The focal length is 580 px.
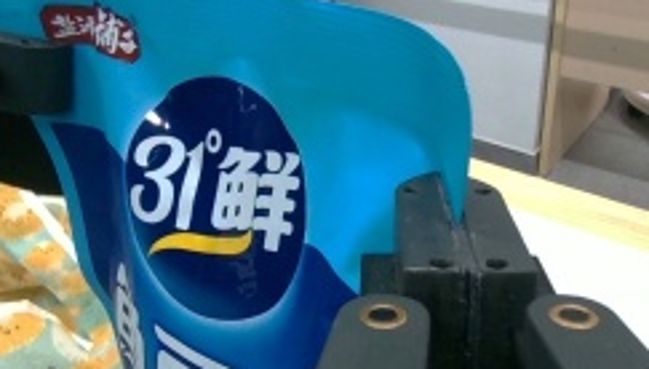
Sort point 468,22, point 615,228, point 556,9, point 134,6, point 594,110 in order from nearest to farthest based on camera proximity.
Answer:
point 134,6, point 615,228, point 556,9, point 468,22, point 594,110

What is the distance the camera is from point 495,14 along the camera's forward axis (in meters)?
1.523

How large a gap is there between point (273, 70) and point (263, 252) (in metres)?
0.052

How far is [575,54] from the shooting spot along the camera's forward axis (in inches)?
57.61

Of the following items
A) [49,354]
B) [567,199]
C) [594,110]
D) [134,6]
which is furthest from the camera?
[594,110]

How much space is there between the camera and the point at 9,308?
1.087ft

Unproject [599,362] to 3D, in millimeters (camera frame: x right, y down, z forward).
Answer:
(29, 19, 57)

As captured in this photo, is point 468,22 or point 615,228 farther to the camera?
point 468,22

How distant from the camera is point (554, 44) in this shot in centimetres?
146.9

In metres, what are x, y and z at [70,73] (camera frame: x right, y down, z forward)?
(-0.077, -0.034, 0.188)

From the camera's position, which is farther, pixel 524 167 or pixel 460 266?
pixel 524 167

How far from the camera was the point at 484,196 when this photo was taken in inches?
4.51

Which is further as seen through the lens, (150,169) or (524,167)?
(524,167)

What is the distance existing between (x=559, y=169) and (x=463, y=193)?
1729mm

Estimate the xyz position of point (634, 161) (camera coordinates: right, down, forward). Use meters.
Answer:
(0.955, -0.070, 1.690)

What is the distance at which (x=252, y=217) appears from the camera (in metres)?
0.171

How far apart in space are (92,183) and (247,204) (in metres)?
0.064

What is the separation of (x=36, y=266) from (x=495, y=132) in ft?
4.784

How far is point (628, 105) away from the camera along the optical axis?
1.989m

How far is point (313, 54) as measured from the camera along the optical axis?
0.132 m

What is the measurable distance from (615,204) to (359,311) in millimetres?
550

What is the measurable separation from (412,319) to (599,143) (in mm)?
1952

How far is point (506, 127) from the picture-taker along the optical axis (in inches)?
65.39
